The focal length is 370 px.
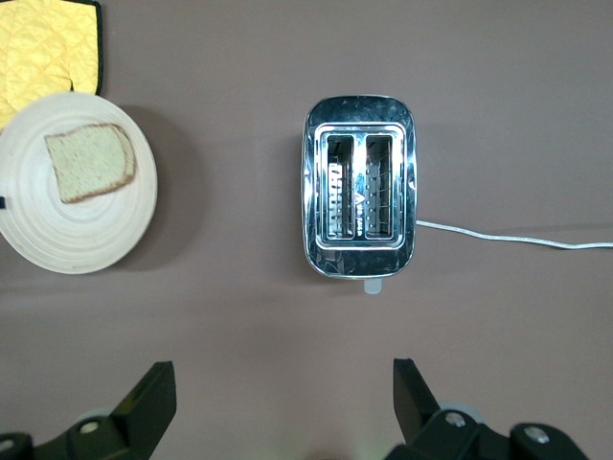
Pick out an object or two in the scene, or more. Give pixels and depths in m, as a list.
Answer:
- plate (86,239): 0.669 m
- toast (89,163): 0.650 m

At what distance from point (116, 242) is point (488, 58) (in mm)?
752

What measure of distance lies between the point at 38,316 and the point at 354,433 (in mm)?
647

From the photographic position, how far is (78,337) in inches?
27.78

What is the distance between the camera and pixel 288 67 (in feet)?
2.22

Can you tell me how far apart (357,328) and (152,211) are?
42.8 centimetres

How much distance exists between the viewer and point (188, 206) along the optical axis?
0.69 meters

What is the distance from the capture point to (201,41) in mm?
679

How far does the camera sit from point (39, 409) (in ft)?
2.34

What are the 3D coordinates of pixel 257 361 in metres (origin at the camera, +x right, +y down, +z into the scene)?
(-0.098, 0.247, 0.702)

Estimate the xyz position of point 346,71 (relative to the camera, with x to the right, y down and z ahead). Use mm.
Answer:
(69, -293, 676)

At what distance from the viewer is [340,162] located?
1.965 feet

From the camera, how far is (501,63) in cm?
67.0

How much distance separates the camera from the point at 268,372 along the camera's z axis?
0.70 meters

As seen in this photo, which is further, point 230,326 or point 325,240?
point 230,326

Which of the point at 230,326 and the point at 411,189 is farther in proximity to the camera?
the point at 230,326

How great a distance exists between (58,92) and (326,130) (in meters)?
0.52
